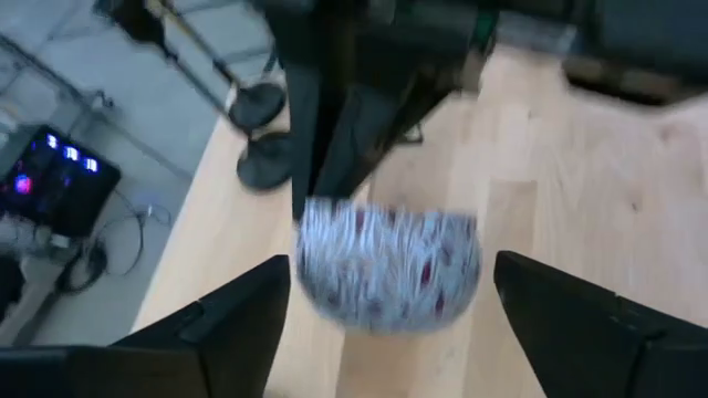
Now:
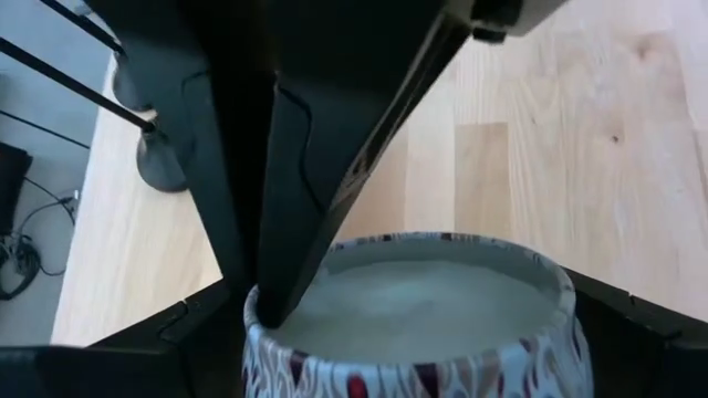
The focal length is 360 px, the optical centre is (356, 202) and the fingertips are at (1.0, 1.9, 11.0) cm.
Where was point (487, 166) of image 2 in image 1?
[515, 215]
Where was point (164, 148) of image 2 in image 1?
[260, 158]
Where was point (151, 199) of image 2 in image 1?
[240, 197]
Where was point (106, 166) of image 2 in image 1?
[212, 169]
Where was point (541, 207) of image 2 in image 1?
[560, 255]
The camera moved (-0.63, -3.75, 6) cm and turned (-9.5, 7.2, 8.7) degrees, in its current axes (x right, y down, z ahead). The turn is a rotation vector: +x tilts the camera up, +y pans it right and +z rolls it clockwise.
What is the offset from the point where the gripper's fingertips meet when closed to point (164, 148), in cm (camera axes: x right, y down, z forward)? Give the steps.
Same point in image 1: (260, 158)
Lens distortion: small
Corrected for the turn = (260, 158) rotated by (9.5, -7.2, -8.7) degrees = (195, 112)
Parallax in y = 112 - 148 = -36 px
Pixels from centre = 112 - 202 = -90 px
Depth = (focal length * move down - pixels from centre * move ahead) / parallax = (360 * (-3.75) - (-90) * 6) / (-36) = (-1350 - (-540)) / (-36) = -810 / (-36) = 22.5 cm
Right of the camera ≈ -12.2 cm
Down from the camera ≈ -3.4 cm
From the fingertips = (right, down, depth) - fingertips = (-12.2, -3.4, 22.5) - (1.0, 1.9, 11.0) = (-13.2, -5.3, 11.5) cm
Is that point where the fingertips would close? no
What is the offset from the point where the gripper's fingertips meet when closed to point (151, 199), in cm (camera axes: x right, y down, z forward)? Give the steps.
Same point in image 1: (240, 197)
Lens distortion: small
Corrected for the turn = (240, 197) rotated by (9.5, -7.2, -8.7) degrees = (182, 157)
Parallax in y = 157 - 199 = -42 px
Pixels from centre = 157 - 202 = -45 px
Depth = (focal length * move down - pixels from centre * move ahead) / parallax = (360 * (-3.75) - (-45) * 6) / (-42) = (-1350 - (-270)) / (-42) = -1080 / (-42) = 25.7 cm
Right of the camera ≈ -14.9 cm
Down from the camera ≈ -0.2 cm
From the fingertips = (right, down, depth) - fingertips = (-14.9, -0.2, 25.7) - (1.0, 1.9, 11.0) = (-15.9, -2.1, 14.7) cm
Is that point where the fingertips would close? no
